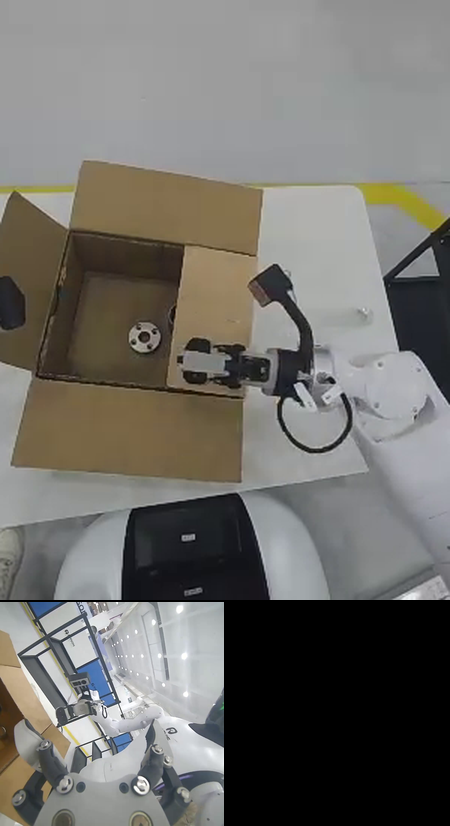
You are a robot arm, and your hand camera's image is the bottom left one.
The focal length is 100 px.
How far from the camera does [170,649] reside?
4262 millimetres

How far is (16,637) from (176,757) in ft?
8.104

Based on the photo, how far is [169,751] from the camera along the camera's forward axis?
90 millimetres

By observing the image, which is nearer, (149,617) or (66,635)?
(66,635)

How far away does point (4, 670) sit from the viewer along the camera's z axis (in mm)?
251

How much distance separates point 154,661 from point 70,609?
439.7cm

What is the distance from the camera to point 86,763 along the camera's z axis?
6.318ft

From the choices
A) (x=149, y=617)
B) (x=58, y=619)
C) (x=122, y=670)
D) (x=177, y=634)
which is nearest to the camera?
(x=58, y=619)

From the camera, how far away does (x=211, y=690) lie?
12.049 ft

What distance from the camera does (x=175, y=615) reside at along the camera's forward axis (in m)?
3.461

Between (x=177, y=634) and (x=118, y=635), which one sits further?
(x=118, y=635)

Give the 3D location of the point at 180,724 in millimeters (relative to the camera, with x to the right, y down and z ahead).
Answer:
(260, 39, 403)

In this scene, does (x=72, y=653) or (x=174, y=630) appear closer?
(x=72, y=653)

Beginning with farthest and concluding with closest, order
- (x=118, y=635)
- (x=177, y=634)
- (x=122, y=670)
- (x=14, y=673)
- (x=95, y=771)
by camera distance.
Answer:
(x=122, y=670), (x=118, y=635), (x=177, y=634), (x=95, y=771), (x=14, y=673)

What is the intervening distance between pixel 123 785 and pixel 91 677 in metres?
3.133

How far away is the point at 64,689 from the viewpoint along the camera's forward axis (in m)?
2.495

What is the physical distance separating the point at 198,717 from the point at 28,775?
585.2 cm

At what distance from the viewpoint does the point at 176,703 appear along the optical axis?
5.206m

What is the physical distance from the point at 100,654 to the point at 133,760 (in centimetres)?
84.1

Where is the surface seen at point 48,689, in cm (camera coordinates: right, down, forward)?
(-72.3, -27.7, 108.2)

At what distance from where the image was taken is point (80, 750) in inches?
75.71

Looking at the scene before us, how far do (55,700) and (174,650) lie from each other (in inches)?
195.95

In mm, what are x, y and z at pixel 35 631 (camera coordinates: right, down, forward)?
(-1689, -1855, 2000)
